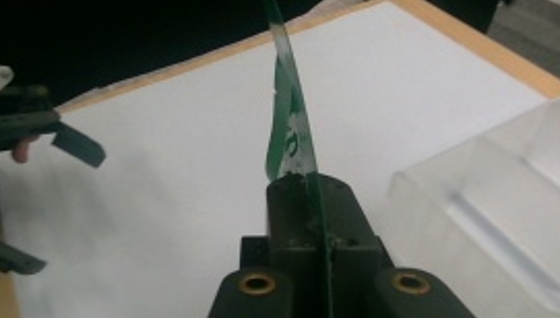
- i need the depth for the spot at column 333, row 108
[A] 73.4 centimeters [B] 28.0 centimeters [C] 45.3 centimeters [D] 119.0 centimeters
- C
- How much distance lies between the spot at column 534, row 83 and the spot at column 189, row 238, point to point?
[A] 38.4 centimeters [B] 61.0 centimeters [C] 96.8 centimeters
- A
- Next, the distance between the spot at column 257, row 40 and the spot at column 339, row 48.
[A] 6.6 centimeters [B] 14.8 centimeters [C] 9.9 centimeters [D] 4.4 centimeters
- C
- ok so the spot at column 339, row 48 and the spot at column 189, row 238, which one is further away from the camera in this shot
[A] the spot at column 339, row 48 [B] the spot at column 189, row 238
- A
- Can you estimate how far the spot at column 333, row 108 is from the spot at column 228, row 244?
[A] 18.3 centimeters [B] 11.6 centimeters [C] 29.0 centimeters
- A
- Tell me the distance from the viewpoint to the spot at column 257, row 40.
[A] 34.4 centimeters [B] 54.5 centimeters
- B
- Please report the distance between the lens and the spot at column 228, row 244.
[A] 34.8 centimeters [B] 20.4 centimeters
- A
- Find the distance between the spot at column 554, row 23 and the camera.
[A] 272.5 centimeters [B] 171.5 centimeters [C] 433.2 centimeters [D] 688.5 centimeters
- B
